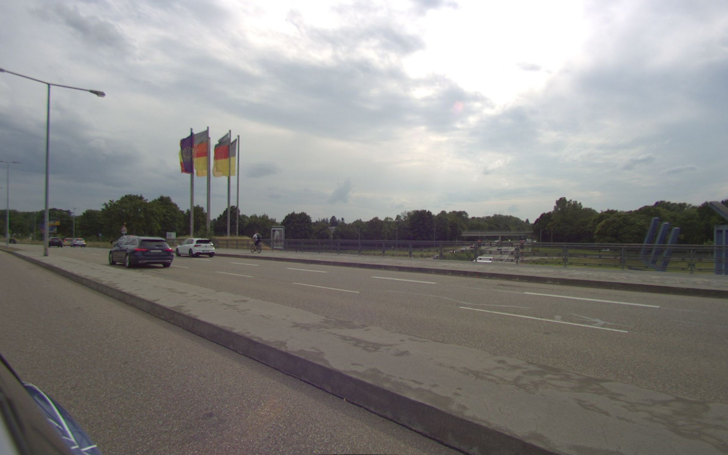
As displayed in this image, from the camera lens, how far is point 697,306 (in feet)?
29.2

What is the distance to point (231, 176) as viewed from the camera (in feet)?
230

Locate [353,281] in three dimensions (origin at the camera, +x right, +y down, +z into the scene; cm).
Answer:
(-16, 194, 1372)

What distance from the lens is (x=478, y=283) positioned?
44.3 feet

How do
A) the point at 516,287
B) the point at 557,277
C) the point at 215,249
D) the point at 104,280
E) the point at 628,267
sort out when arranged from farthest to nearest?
the point at 215,249
the point at 628,267
the point at 557,277
the point at 516,287
the point at 104,280

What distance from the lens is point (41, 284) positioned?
461 inches

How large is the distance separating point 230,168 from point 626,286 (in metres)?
67.3

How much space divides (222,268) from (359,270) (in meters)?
6.93

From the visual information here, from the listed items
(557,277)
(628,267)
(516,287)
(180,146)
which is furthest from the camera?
(180,146)

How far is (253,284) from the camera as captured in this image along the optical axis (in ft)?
39.6

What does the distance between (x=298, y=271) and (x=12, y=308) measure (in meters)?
11.0

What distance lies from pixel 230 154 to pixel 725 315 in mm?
71172

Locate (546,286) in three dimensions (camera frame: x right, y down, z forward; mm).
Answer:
(6251, 1949, 12583)

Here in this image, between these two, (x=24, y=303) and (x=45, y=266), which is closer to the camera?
(x=24, y=303)

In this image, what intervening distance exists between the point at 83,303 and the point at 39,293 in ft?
8.94

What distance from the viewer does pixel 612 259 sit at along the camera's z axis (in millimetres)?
16029

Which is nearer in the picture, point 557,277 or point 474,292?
point 474,292

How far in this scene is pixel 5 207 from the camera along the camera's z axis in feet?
149

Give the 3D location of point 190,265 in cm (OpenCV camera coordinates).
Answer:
(-960, 217, 2169)

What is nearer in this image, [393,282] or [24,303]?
[24,303]

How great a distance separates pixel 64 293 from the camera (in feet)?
31.7

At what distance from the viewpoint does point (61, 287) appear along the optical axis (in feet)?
35.0

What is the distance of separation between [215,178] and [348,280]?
6495cm
